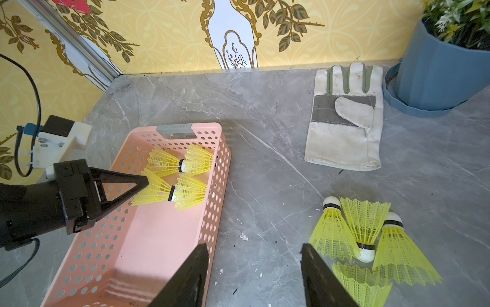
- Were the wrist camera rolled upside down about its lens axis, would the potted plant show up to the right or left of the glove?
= left
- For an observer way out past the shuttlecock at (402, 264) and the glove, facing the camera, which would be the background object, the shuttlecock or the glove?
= the shuttlecock
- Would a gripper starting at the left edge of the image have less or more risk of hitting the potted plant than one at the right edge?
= less
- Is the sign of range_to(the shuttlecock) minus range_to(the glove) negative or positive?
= negative
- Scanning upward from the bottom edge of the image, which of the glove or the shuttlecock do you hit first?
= the shuttlecock
